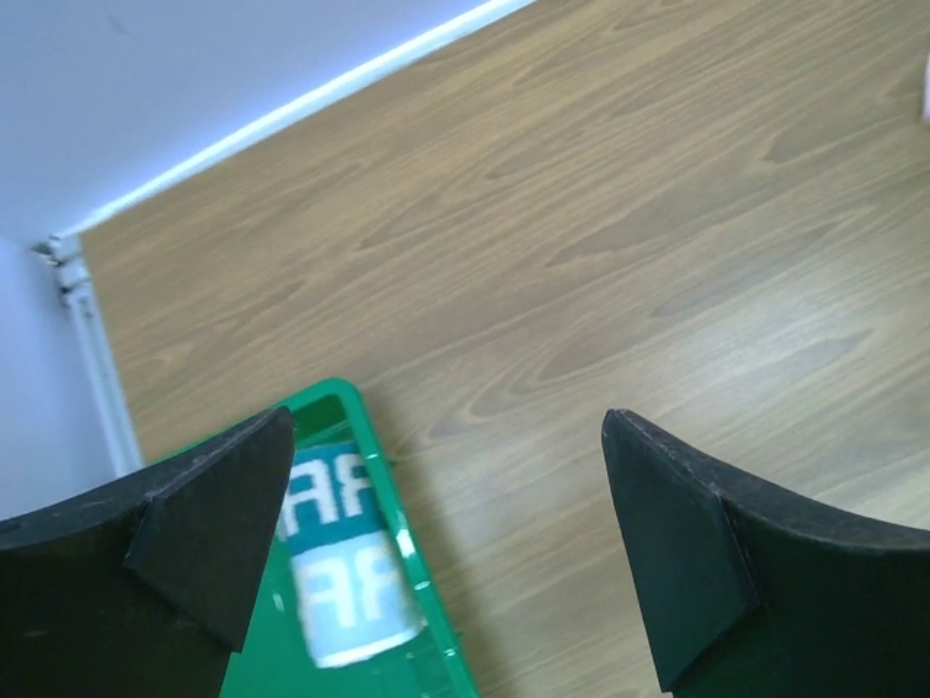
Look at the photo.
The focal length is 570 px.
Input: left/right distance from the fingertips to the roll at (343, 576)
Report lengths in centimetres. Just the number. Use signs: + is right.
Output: -7.0
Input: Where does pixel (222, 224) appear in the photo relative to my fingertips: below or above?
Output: above
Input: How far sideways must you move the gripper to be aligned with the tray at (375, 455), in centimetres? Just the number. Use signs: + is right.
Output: -5.4
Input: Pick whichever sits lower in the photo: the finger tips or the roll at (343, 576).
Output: the roll at (343, 576)
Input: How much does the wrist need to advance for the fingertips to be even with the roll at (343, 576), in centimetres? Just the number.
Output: 3.1
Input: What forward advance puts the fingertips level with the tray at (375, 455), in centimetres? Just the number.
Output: 9.9
